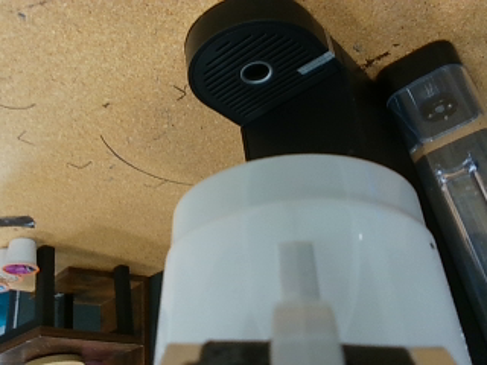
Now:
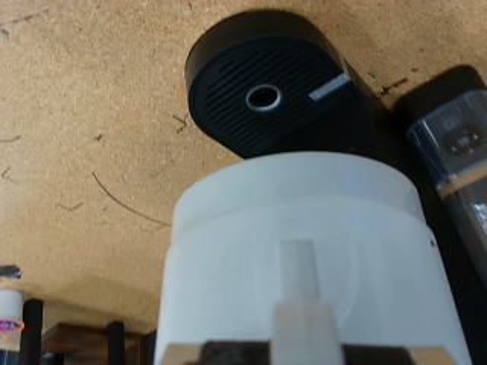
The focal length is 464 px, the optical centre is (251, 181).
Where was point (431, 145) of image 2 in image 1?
[407, 114]
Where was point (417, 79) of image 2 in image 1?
[398, 53]
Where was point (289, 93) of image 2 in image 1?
[280, 68]
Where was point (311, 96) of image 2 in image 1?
[299, 71]
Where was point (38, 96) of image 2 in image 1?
[52, 70]
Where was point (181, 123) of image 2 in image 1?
[181, 93]
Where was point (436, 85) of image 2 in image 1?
[414, 59]
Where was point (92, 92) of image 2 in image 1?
[100, 65]
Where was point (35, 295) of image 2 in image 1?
[47, 242]
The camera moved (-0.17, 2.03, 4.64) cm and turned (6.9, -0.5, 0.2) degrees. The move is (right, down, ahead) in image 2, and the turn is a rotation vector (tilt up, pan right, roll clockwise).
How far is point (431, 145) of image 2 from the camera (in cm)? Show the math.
Same point in image 1: (407, 114)
Lens distortion: small
With the camera's turn undone = (407, 114) rotated by (-6.9, 0.5, -0.2) degrees = (410, 170)
Parallax in y = 170 - 145 = 25 px
Pixels from centre = 170 - 181 = -11 px
Depth = (focal length · move down - pixels from centre · move ahead) / parallax = (464 · 2.03 - (-11) · 4.64) / 25 = (941.92 - (-51.04)) / 25 = 992.96 / 25 = 39.7 cm
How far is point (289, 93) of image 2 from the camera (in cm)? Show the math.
Same point in image 1: (280, 68)
Lens distortion: small
With the camera's turn undone = (280, 68) rotated by (-6.9, 0.5, -0.2) degrees = (283, 126)
Parallax in y = 126 - 93 = 33 px
Pixels from centre = 126 - 181 = -55 px
Depth = (focal length · move down - pixels from centre · move ahead) / parallax = (464 · 2.03 - (-55) · 4.64) / 33 = (941.92 - (-255.2)) / 33 = 1197.12 / 33 = 36.3 cm
